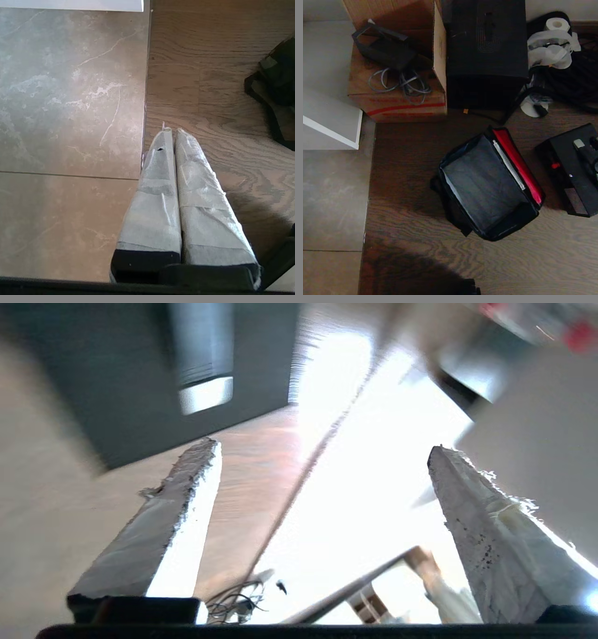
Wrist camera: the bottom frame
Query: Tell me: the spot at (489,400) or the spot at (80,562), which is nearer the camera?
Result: the spot at (80,562)
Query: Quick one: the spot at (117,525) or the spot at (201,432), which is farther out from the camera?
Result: the spot at (117,525)
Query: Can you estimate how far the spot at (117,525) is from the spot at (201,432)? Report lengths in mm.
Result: about 319 mm
